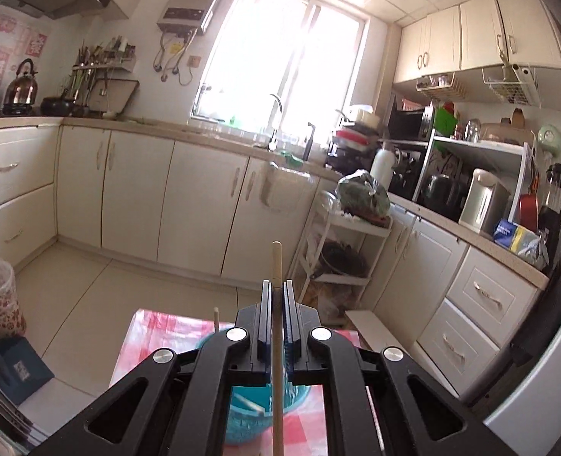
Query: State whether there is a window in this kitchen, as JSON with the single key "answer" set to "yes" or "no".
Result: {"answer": "yes"}
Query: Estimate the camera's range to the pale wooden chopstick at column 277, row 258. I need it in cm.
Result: about 13.7 centimeters
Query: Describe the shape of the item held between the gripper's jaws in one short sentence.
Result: It is long, thin and straight, like a rod.
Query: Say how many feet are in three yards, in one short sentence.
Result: There are nine feet in three yards.
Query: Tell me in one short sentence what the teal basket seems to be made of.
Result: It seems to be made of plastic.
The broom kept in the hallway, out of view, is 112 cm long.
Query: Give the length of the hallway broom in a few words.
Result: 112 cm
